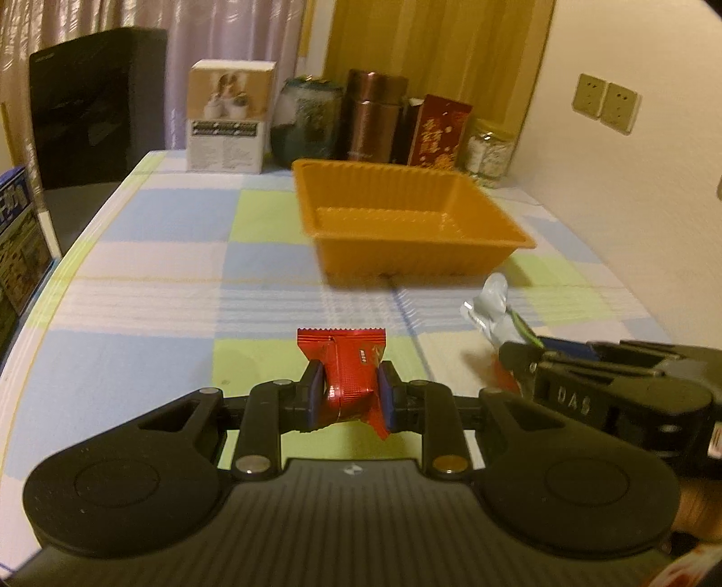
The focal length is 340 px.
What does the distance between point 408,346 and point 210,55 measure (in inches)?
57.11

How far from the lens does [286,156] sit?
0.56 meters

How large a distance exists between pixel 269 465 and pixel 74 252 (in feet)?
1.34

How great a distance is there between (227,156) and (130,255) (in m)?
0.26

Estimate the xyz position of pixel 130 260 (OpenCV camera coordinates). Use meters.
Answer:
(-0.246, -0.029, 0.316)

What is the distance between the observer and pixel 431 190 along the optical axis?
19.83 inches

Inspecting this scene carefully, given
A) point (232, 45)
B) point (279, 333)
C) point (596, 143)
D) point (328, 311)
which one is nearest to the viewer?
point (279, 333)

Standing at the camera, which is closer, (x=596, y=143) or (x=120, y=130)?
(x=596, y=143)

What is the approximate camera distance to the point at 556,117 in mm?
602

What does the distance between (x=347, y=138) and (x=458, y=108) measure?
8.83 inches

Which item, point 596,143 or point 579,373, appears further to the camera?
point 596,143

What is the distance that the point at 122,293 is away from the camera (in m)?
0.28

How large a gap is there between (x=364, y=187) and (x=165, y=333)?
34.0 centimetres

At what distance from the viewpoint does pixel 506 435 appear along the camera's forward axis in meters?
0.07

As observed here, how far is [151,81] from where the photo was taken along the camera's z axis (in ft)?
2.05

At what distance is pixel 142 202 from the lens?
0.41 m

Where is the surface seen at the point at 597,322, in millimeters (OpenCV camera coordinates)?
(334, 49, 371)

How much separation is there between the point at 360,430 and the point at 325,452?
3.2 cm

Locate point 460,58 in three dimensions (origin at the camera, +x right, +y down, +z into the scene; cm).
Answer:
(23.3, -48.9, 58.1)

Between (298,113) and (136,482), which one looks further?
(298,113)

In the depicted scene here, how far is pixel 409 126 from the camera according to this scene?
23.58 inches

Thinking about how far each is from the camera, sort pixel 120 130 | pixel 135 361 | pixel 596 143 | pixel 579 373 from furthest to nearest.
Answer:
1. pixel 120 130
2. pixel 596 143
3. pixel 135 361
4. pixel 579 373

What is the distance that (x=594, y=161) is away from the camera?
52.3 cm
